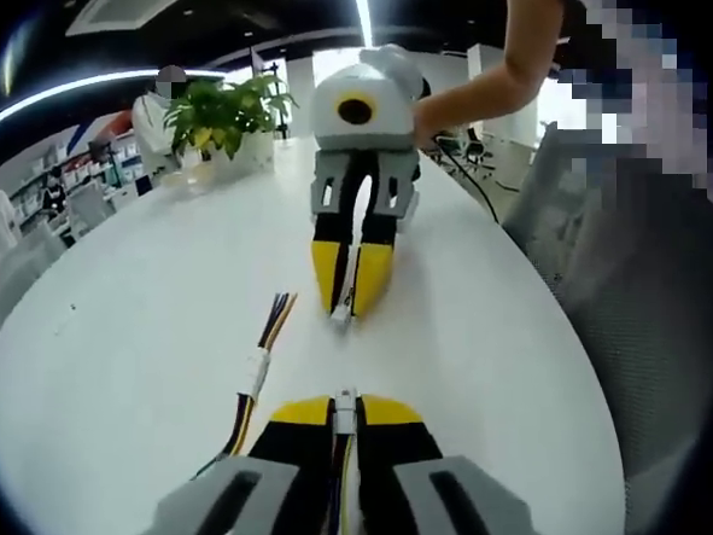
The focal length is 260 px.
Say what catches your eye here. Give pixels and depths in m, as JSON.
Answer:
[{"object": "potted plant", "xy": [224, 111], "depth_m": 0.486}, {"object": "small white connector", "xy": [346, 401], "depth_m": 0.107}]

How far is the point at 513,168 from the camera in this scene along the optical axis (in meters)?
2.902

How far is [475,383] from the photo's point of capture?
129 millimetres

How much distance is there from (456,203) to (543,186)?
0.152 m

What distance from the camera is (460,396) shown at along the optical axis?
12.3cm

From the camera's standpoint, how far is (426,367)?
0.469 feet

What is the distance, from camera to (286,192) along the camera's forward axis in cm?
45.1

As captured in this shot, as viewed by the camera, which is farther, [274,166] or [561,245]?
[274,166]

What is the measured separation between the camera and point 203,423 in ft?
0.355

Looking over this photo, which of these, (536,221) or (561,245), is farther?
(536,221)

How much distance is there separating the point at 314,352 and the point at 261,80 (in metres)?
0.688

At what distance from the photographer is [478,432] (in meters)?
0.102

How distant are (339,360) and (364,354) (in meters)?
0.017

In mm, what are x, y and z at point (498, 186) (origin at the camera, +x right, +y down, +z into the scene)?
(2031, -1157, 3066)

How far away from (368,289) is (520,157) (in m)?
3.829

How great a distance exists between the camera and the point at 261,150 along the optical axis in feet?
1.983

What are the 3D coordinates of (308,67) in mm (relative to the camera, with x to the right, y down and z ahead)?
(-1018, -4435, 4218)

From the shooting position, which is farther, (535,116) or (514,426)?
(535,116)
